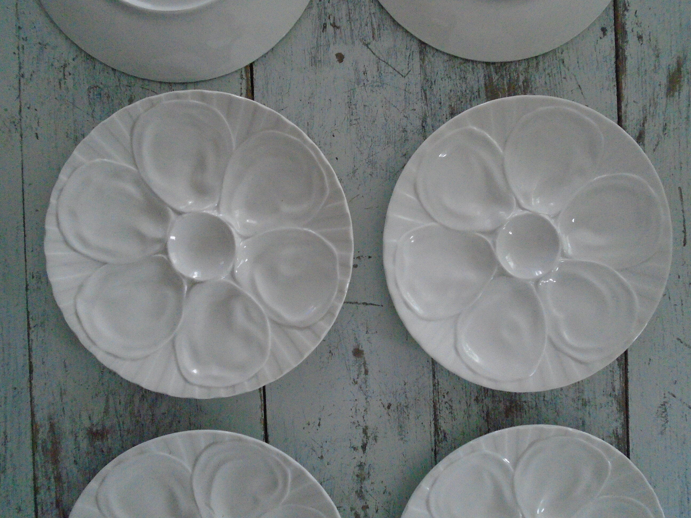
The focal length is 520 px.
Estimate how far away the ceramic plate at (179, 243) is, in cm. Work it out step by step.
Edge pixels: (43, 243), (352, 243)
Actual size ≈ 25.4 cm
Size in pixels = 352 − 43 = 309 px
Depth = focal length × actual size / size in pixels = 520 × 25.4 / 309 = 42.7 cm
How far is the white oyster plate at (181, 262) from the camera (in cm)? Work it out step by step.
Edge pixels: (45, 243), (353, 243)
Actual size ≈ 25.3 cm
Size in pixels = 353 − 45 = 308 px
Depth = focal length × actual size / size in pixels = 520 × 25.3 / 308 = 42.7 cm
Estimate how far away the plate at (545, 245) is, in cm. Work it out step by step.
Edge pixels: (525, 96), (525, 392)
Actual size ≈ 25.2 cm
Size in pixels = 392 − 96 = 296 px
Depth = focal length × actual size / size in pixels = 520 × 25.2 / 296 = 44.3 cm
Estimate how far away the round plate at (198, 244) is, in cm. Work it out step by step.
Edge pixels: (45, 242), (353, 242)
Actual size ≈ 25.3 cm
Size in pixels = 353 − 45 = 308 px
Depth = focal length × actual size / size in pixels = 520 × 25.3 / 308 = 42.7 cm
